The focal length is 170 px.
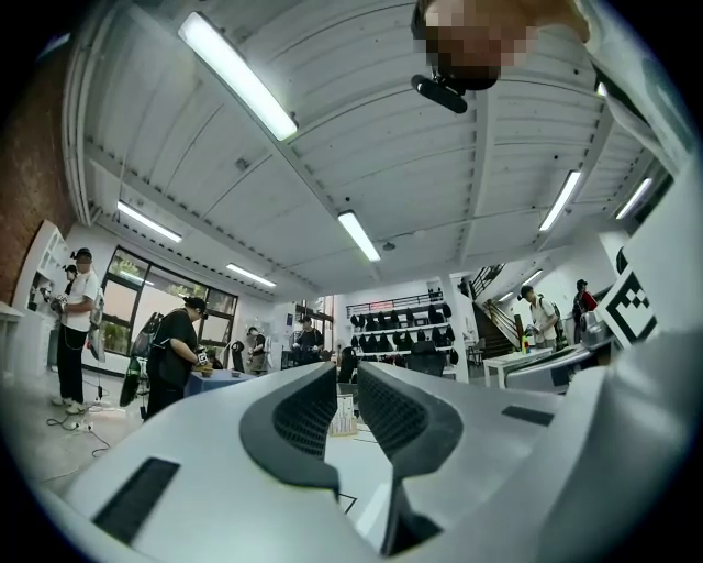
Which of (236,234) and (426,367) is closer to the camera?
(426,367)

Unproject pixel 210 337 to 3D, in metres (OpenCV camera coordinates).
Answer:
(-3.803, 1.527, 3.615)

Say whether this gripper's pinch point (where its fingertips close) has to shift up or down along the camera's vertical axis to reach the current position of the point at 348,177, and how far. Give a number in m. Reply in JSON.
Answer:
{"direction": "up", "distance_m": 1.272}

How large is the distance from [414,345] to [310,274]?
304.2 cm

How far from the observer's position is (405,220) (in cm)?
245.2

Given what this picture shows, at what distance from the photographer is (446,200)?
6.665 feet

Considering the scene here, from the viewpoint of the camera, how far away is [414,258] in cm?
357.9

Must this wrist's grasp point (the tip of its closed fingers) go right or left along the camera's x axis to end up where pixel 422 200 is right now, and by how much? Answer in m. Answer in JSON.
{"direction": "right", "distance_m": 0.997}

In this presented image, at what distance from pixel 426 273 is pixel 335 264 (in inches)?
85.81

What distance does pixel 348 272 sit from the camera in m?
4.104

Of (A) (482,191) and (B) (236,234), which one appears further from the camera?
(B) (236,234)

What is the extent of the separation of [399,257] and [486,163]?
2427 mm

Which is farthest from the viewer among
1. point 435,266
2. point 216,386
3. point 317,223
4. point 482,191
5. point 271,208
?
point 435,266

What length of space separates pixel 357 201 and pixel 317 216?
0.623 metres

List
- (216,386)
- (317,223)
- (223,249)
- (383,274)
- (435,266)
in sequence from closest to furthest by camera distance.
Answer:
1. (216,386)
2. (317,223)
3. (223,249)
4. (435,266)
5. (383,274)

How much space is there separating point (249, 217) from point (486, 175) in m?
3.219

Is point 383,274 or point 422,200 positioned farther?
point 383,274

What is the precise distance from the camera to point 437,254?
339.4cm

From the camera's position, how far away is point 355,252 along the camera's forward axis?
3.266m

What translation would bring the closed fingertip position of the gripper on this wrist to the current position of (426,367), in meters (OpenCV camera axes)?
(0.909, 0.984, 1.639)

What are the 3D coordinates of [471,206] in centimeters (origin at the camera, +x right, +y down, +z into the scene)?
(176.8, -109.0, 197.3)

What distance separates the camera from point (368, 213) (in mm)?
2335

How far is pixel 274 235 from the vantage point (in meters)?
2.701

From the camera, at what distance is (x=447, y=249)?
10.406ft

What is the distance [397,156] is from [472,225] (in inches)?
66.07

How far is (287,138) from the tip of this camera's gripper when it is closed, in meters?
1.979

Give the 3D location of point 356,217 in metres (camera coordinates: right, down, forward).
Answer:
(0.078, -0.766, 1.910)
